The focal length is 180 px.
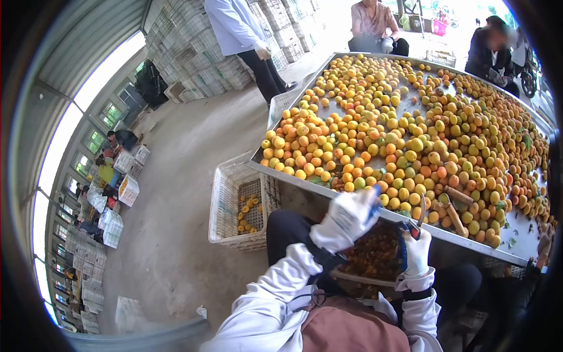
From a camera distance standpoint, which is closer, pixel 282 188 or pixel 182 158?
pixel 282 188

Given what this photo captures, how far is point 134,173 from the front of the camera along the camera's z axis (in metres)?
2.186

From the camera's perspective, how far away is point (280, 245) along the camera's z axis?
47.0 cm

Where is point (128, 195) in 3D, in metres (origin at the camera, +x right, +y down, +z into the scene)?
(-2.293, 0.280, 1.784)

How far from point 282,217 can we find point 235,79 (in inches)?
86.20

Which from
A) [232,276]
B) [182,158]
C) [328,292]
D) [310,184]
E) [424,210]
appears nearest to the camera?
[424,210]

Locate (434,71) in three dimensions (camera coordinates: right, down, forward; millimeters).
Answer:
(881, -627, 674)

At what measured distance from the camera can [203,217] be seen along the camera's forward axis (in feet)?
4.276

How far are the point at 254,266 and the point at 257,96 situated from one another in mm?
1749

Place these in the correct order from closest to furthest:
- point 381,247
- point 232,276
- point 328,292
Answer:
point 328,292 → point 381,247 → point 232,276

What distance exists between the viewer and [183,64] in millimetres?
2041

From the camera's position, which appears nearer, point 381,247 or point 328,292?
point 328,292

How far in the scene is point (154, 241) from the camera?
134.1 cm

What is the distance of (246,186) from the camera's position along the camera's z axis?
4.094ft

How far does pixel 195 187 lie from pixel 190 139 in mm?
864

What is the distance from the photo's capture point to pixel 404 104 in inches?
25.67

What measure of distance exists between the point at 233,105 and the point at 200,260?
5.828ft

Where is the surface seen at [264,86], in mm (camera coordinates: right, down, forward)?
(-195, -718, 1320)

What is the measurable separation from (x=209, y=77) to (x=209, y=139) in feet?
3.474

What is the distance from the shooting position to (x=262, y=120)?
173.0cm

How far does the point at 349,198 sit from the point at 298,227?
0.603ft

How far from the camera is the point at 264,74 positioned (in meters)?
1.262
